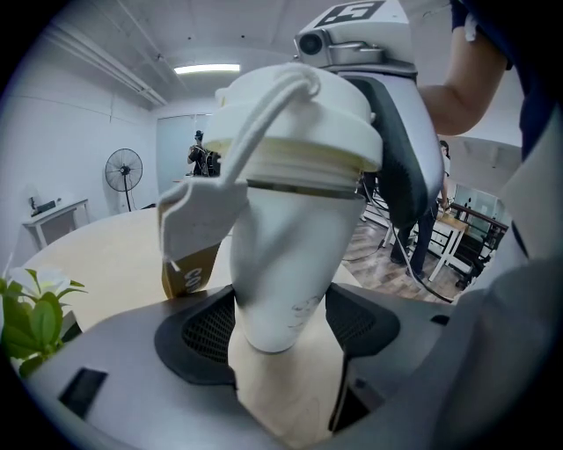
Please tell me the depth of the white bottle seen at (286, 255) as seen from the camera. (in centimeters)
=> 4.8
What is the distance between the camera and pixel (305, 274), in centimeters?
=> 5.3
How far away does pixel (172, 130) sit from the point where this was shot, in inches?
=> 90.3
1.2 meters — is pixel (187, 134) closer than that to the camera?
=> No.
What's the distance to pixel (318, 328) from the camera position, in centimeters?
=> 14.3
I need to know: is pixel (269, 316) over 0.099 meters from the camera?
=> No.
